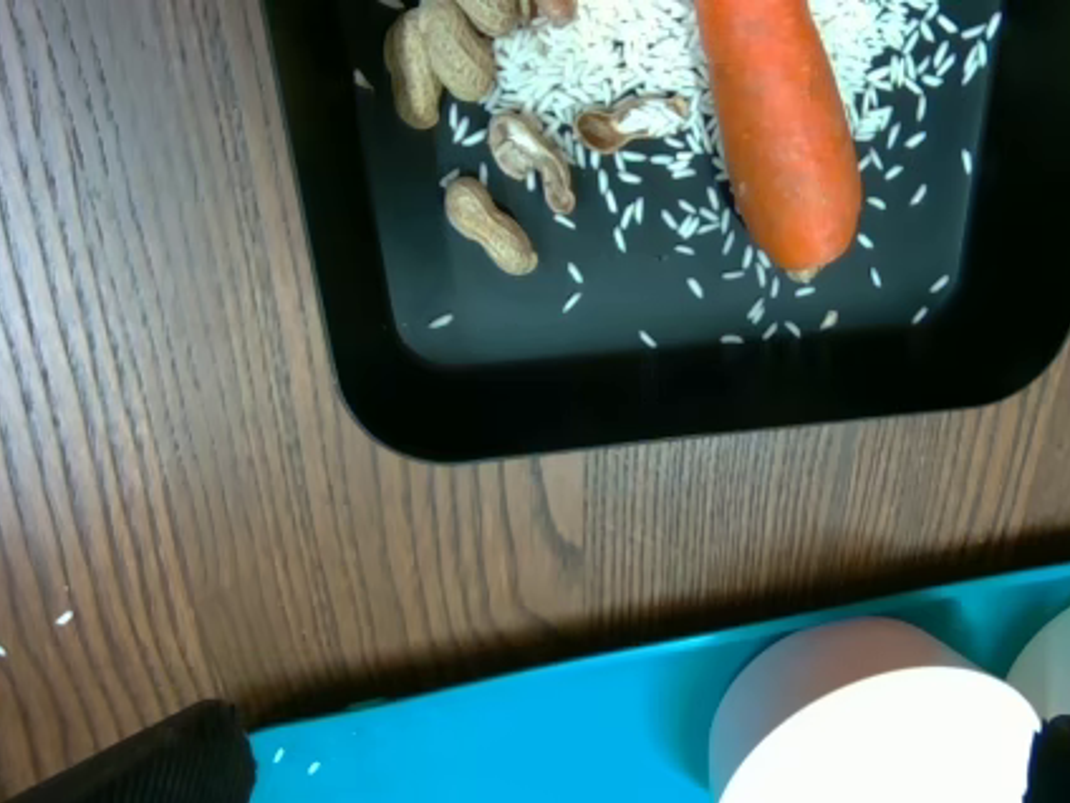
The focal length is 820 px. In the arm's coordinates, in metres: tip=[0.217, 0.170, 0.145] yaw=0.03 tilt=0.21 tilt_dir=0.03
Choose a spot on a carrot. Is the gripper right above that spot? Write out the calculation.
Carrot: pixel (781, 114)
Spot straight below the gripper: (525, 344)
Error right in the image ~ 0.059 m
Error up in the image ~ 0.060 m
Image right, in the arm's axes = (cos(yaw), sin(yaw)) = (cos(0.03), sin(0.03)) = (1.000, 0.030)
Image up, in the arm's axes = (-sin(yaw), cos(yaw)) = (-0.030, 1.000)
Move = error right * image right + error up * image up = 0.059 * (1.000, 0.030) + 0.060 * (-0.030, 1.000) = (0.057, 0.062) m
Goal = tip + move = (0.217, 0.170) + (0.057, 0.062) = (0.274, 0.232) m
Distance to move = sqrt(0.057**2 + 0.062**2) = 0.084 m
Lined up (within 0.02 m)? 0.084 >= 0.02, so no
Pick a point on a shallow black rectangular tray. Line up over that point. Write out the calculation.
Shallow black rectangular tray: pixel (528, 387)
Spot straight below the gripper: (525, 344)
Error right in the image ~ 0.001 m
Error up in the image ~ -0.010 m
Image right, in the arm's axes = (cos(yaw), sin(yaw)) = (cos(0.03), sin(0.03)) = (1.000, 0.030)
Image up, in the arm's axes = (-sin(yaw), cos(yaw)) = (-0.030, 1.000)
Move = error right * image right + error up * image up = 0.001 * (1.000, 0.030) + (-0.010) * (-0.030, 1.000) = (0.001, -0.010) m
Goal = tip + move = (0.217, 0.170) + (0.001, -0.010) = (0.218, 0.160) m
Distance to move = sqrt(0.001**2 + (-0.010)**2) = 0.010 m
Lined up before moving (within 0.02 m)? 0.010 < 0.02, so yes
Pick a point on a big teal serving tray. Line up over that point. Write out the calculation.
Big teal serving tray: pixel (505, 791)
Spot straight below the gripper: (525, 344)
Error right in the image ~ -0.016 m
Error up in the image ~ -0.171 m
Image right, in the arm's axes = (cos(yaw), sin(yaw)) = (cos(0.03), sin(0.03)) = (1.000, 0.030)
Image up, in the arm's axes = (-sin(yaw), cos(yaw)) = (-0.030, 1.000)
Move = error right * image right + error up * image up = -0.016 * (1.000, 0.030) + (-0.171) * (-0.030, 1.000) = (-0.011, -0.171) m
Goal = tip + move = (0.217, 0.170) + (-0.011, -0.171) = (0.206, -0.001) m
Distance to move = sqrt((-0.011)**2 + (-0.171)**2) = 0.171 m
Lined up before moving (within 0.02 m)? 0.171 >= 0.02, so no
